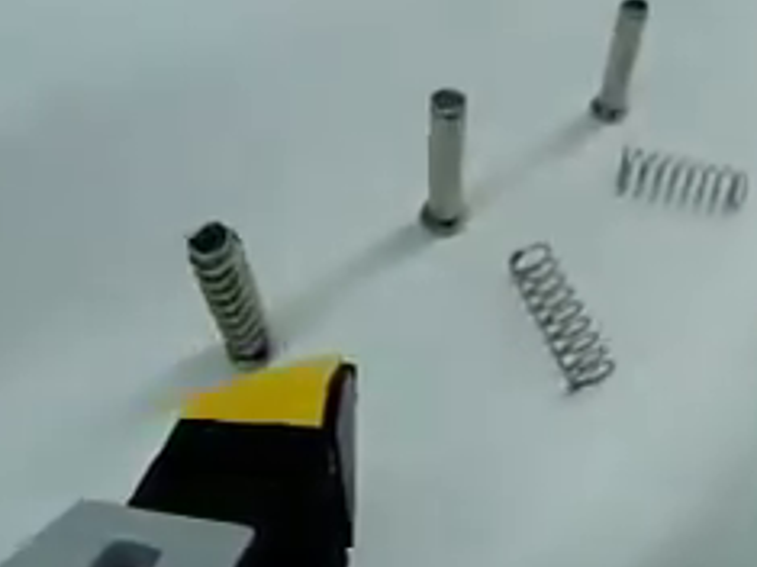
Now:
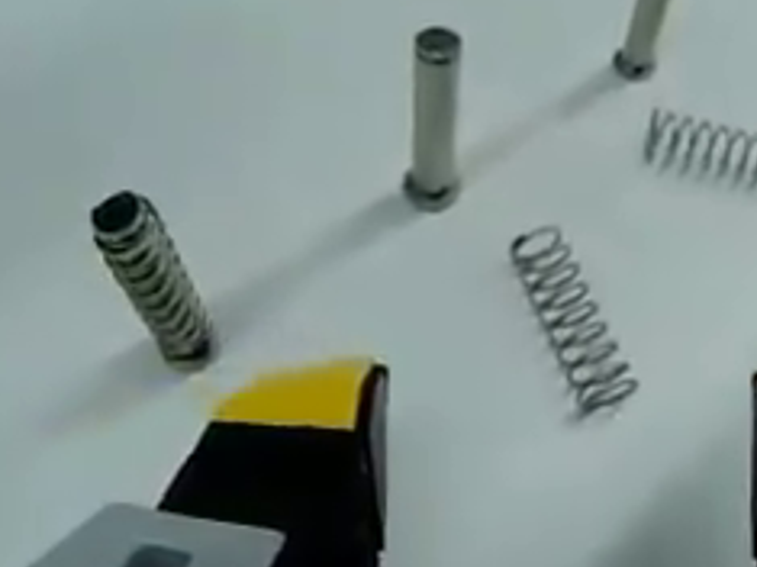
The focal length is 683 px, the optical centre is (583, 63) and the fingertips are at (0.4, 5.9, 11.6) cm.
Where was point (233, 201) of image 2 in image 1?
[274, 230]
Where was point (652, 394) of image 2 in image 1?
[626, 373]
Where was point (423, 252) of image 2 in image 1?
[438, 269]
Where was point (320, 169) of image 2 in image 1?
[338, 205]
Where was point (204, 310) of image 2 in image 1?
[266, 319]
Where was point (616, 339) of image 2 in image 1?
[597, 330]
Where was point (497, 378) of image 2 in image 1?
[499, 368]
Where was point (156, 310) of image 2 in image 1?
[230, 318]
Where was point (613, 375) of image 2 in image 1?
[596, 359]
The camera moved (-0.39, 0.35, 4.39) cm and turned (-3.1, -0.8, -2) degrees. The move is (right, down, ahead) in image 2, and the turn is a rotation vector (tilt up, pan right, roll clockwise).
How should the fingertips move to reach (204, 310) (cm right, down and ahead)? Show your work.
Match in image 1: (266, 319)
Lens distortion: too large to triangulate
Depth ≈ 14.4 cm
Right of the camera ≈ -9.5 cm
Down from the camera ≈ 6.2 cm
Offset = (right, down, depth) - fingertips = (-9.5, 6.2, 14.4) - (0.4, 5.9, 11.6) = (-9.9, 0.3, 2.8) cm
Would the fingertips close on that exact spot? no
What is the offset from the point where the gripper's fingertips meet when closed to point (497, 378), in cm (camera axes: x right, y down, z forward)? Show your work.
Match in image 1: (499, 368)
Lens distortion: noticeable, but triangulation still works here
Corrected for the turn = (499, 368) rotated by (3.1, 0.8, 2) degrees = (501, 321)
Disparity in y = 321 - 378 = -57 px
Pixels from centre = 321 - 63 = 258 px
Depth = (focal length × move down - pixels from centre × move ahead) / disparity = (683 × 0.35 - 258 × 4.39) / (-57) = (239.05 - 1132.62) / (-57) = -893.57 / (-57) = 15.7 cm
Right of the camera ≈ -2.1 cm
Down from the camera ≈ 7.8 cm
Offset = (right, down, depth) - fingertips = (-2.1, 7.8, 15.7) - (0.4, 5.9, 11.6) = (-2.5, 1.9, 4.1) cm
Would the fingertips close on that exact spot? no
